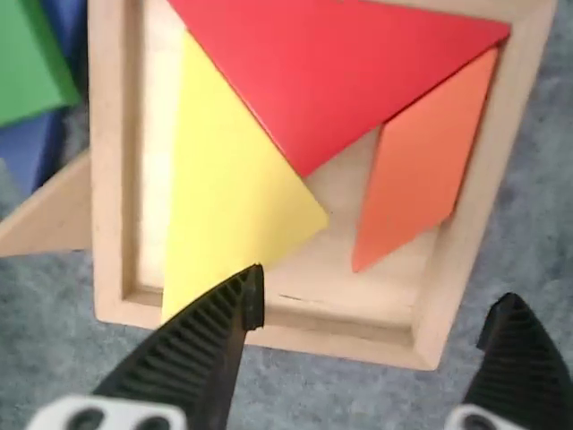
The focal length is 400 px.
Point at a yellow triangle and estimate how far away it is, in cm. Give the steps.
Location: (223, 197)
Edges: (172, 177), (307, 187)
Size in the image = √((307 − 172)² + (187 − 177)²) = 135 px
Actual size ≈ 4.3 cm
Depth = focal length × actual size / size in the image = 400 × 4.3 / 135 = 12.7 cm
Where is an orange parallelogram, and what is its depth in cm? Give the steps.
Location: (420, 160)
Edges: (378, 146), (464, 171)
Size in the image = √((464 − 378)² + (171 − 146)²) = 90 px
Actual size ≈ 2.7 cm
Depth = focal length × actual size / size in the image = 400 × 2.7 / 90 = 12.0 cm
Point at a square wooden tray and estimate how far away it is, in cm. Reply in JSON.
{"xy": [108, 135], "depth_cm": 12.0}
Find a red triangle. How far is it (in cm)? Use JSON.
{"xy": [330, 71], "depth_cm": 11.2}
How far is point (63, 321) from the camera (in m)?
0.152
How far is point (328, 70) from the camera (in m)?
0.112
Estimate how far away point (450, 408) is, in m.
0.159
